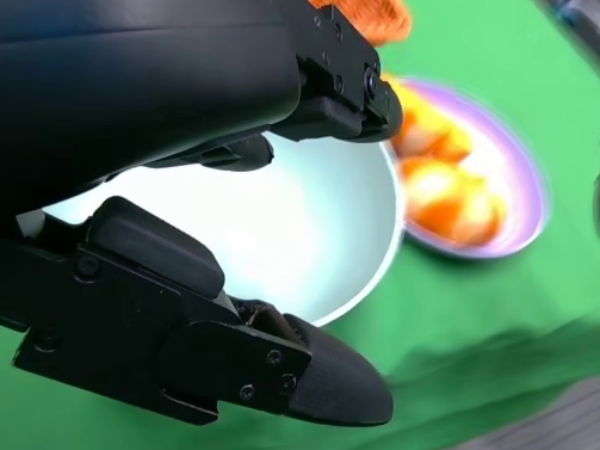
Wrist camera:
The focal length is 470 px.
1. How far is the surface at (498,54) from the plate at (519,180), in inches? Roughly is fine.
9
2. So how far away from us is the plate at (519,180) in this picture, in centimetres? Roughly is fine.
45
